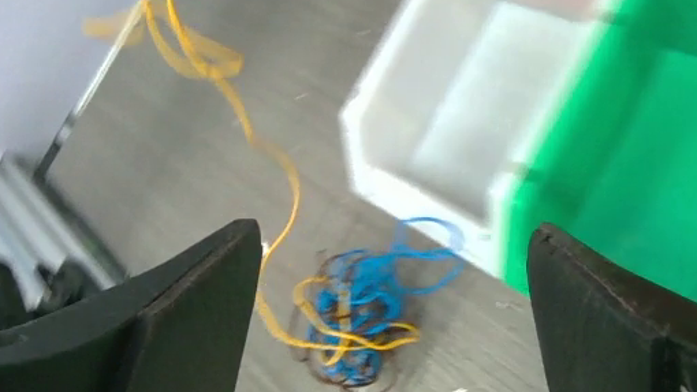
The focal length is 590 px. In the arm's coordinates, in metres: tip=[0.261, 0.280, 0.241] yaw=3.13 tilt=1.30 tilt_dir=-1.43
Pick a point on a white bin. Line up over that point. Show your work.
White bin: at (491, 34)
Spot straight below the gripper: (582, 324)
Gap right in the image: about -0.038 m
Gap up in the image: about 0.200 m
Image right, in the arm's axes = (cos(yaw), sin(yaw)) = (cos(3.13), sin(3.13)) = (-1.000, 0.012)
Image up, in the arm's axes = (-sin(yaw), cos(yaw)) = (-0.012, -1.000)
Move = gap right * image right + gap up * image up = -0.038 * (-1.000, 0.012) + 0.200 * (-0.012, -1.000) = (0.036, -0.200) m
Target = tip + move = (0.261, 0.280) + (0.036, -0.200) = (0.297, 0.080) m
Distance to move = sqrt(0.036^2 + (-0.200)^2) = 0.203 m
Lined up to begin with (within 0.02 m)? 0.203 >= 0.02, so no
